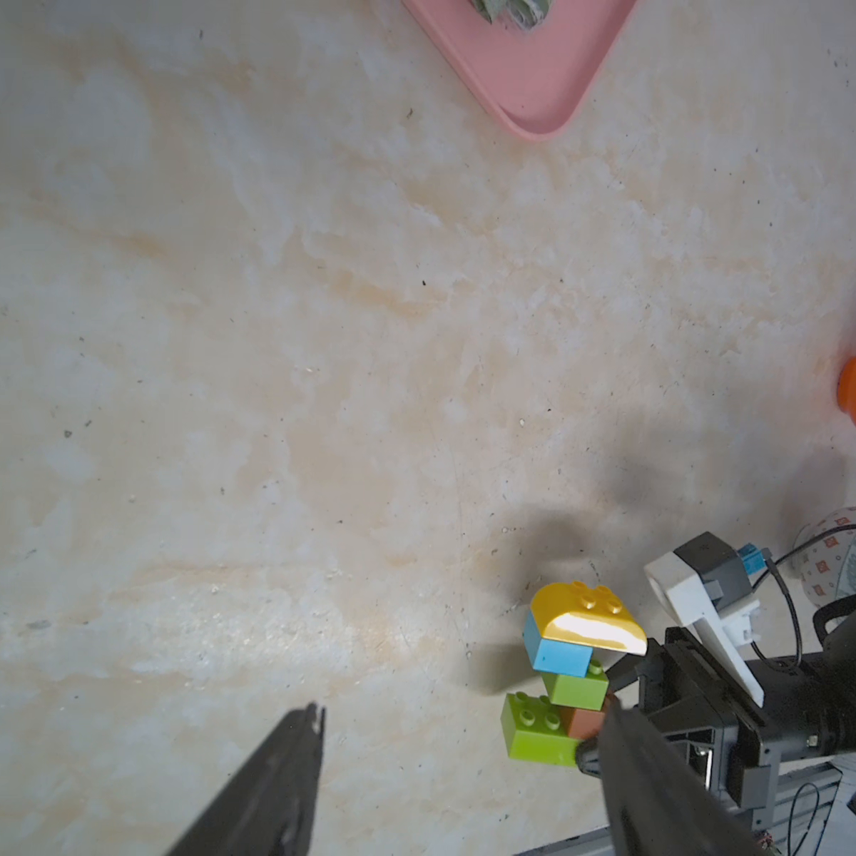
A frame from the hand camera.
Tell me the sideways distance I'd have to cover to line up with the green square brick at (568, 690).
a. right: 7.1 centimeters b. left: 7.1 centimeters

a. right: 7.1 centimeters

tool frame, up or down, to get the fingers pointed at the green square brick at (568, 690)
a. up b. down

b. down

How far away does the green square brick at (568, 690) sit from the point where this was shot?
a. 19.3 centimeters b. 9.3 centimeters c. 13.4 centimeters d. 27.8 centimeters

d. 27.8 centimeters

